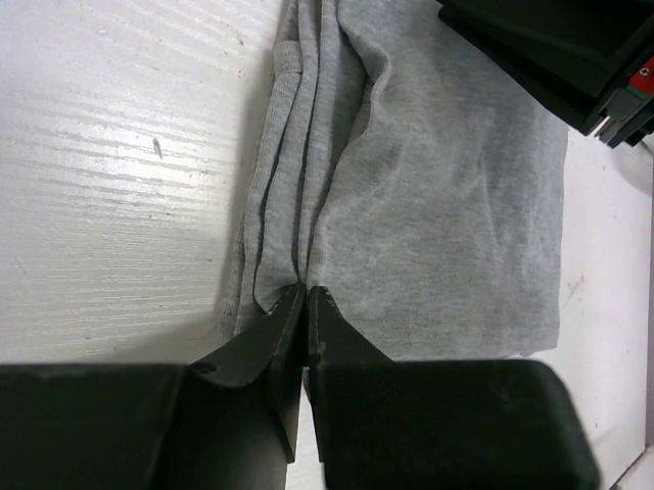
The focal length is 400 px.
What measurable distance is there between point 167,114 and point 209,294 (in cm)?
6.0

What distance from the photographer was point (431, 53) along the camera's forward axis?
0.185 m

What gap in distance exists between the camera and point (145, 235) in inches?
4.78

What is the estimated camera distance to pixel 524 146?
0.243m

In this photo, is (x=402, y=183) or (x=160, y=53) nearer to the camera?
(x=160, y=53)

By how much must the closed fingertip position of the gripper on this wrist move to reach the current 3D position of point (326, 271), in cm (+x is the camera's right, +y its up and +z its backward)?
(0.8, 0.9, -0.9)

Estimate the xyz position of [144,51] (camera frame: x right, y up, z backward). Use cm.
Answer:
(-5.3, 6.0, -11.9)

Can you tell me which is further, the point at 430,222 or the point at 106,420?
the point at 430,222

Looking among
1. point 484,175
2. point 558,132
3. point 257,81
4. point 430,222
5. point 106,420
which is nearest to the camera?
point 106,420

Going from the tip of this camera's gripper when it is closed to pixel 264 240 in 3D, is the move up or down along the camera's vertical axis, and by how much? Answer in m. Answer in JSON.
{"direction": "up", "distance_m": 0.020}

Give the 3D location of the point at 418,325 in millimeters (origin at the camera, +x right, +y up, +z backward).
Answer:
(48, -36, -194)

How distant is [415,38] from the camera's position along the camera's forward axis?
17.8 centimetres

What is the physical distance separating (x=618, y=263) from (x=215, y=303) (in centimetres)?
48.9

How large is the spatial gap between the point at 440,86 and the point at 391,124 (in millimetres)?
43

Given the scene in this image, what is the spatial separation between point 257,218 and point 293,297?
0.107 feet

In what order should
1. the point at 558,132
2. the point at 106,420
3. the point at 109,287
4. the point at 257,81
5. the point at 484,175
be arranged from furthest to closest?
the point at 558,132 → the point at 484,175 → the point at 257,81 → the point at 109,287 → the point at 106,420

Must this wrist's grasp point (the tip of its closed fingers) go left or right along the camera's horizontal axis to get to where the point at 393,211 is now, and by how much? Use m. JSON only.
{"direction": "right", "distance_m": 0.039}

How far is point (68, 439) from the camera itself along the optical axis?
31mm

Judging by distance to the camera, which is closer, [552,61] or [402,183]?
[552,61]

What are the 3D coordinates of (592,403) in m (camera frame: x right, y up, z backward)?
(0.282, -0.158, -0.408)

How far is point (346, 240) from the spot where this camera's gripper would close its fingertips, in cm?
3.1

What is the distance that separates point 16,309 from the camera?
0.102 metres

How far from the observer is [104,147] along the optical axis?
4.46 inches

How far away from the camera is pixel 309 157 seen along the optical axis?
0.153 metres

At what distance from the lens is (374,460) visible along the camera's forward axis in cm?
3.0

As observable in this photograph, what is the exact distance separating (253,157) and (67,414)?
122mm

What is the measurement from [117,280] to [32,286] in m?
0.021
